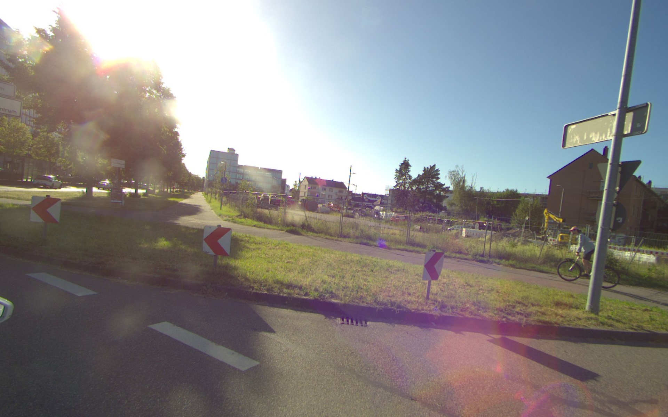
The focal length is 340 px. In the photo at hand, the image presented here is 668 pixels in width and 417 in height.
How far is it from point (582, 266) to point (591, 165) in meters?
46.3

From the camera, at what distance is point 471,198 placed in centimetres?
6918

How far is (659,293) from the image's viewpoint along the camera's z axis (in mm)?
11764

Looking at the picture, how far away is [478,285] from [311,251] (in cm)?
533

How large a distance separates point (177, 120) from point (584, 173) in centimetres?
5092

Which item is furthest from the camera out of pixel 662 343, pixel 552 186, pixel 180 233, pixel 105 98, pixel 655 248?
pixel 552 186

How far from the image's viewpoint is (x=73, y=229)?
9.86 metres

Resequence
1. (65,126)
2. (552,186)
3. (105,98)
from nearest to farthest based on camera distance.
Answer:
(105,98) < (65,126) < (552,186)

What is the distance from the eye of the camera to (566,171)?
49.0 m

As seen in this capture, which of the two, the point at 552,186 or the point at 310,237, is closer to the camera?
the point at 310,237

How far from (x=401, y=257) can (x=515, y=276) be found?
4024 mm

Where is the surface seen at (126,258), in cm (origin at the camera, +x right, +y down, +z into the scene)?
(-405, 75, 663)

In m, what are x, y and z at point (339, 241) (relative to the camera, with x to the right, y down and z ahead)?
(0.19, 1.11, 16.70)

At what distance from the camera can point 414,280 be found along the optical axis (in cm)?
816

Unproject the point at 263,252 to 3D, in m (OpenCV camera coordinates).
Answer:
(-2.04, 0.94, 9.74)

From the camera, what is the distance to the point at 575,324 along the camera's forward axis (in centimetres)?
600

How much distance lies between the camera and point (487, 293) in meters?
7.55

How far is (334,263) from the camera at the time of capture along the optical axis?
9526 mm

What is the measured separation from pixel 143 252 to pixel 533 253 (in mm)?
15026

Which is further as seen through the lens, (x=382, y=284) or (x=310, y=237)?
(x=310, y=237)

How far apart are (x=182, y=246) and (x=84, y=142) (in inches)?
795

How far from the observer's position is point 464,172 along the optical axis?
2904 inches

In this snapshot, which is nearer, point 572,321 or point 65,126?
point 572,321
